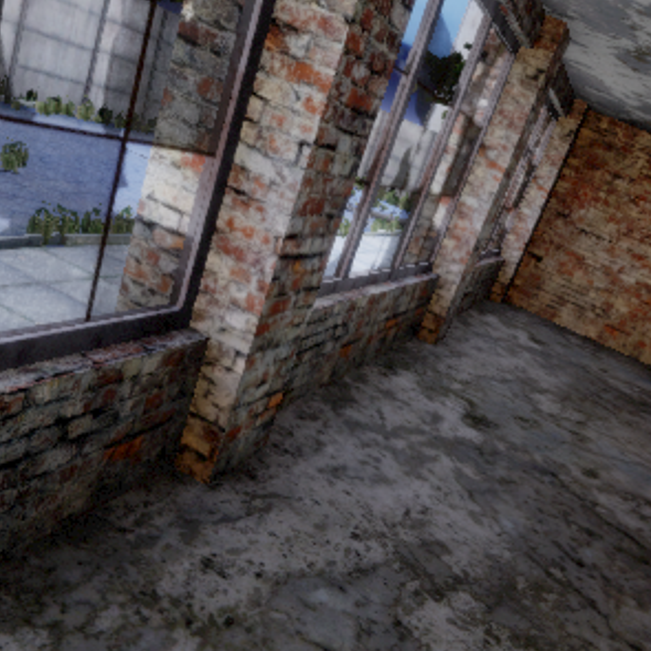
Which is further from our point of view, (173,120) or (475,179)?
(475,179)

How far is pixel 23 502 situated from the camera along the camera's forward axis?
2.54 metres

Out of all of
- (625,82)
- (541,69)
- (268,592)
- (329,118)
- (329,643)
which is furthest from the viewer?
(625,82)

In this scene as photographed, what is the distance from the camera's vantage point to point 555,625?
10.5 feet

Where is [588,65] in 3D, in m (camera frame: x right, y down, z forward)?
(2.95, -2.81, 8.15)

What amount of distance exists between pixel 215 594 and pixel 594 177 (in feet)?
34.6

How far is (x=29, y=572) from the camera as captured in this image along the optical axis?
252cm

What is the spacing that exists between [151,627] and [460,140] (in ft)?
19.4

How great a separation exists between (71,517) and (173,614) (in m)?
0.63

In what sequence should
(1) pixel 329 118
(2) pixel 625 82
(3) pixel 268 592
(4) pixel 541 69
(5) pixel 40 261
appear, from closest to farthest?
1. (3) pixel 268 592
2. (1) pixel 329 118
3. (4) pixel 541 69
4. (2) pixel 625 82
5. (5) pixel 40 261

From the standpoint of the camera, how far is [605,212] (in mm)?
11449

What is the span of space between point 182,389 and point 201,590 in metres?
0.95

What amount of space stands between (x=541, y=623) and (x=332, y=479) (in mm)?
1377

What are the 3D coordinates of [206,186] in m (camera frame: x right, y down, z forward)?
(-0.47, -0.54, 3.12)

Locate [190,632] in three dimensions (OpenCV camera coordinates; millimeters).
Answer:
(-483, 1111, 2457)

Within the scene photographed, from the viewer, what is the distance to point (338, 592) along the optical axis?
2.94 m

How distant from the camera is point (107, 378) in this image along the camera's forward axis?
272cm

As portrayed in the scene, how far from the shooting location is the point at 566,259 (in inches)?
463

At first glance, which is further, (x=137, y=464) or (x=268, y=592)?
(x=137, y=464)

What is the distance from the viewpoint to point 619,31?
624cm

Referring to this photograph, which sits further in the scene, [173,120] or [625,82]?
[625,82]

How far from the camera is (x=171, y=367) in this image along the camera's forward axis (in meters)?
3.12

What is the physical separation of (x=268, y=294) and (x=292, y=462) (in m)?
1.18
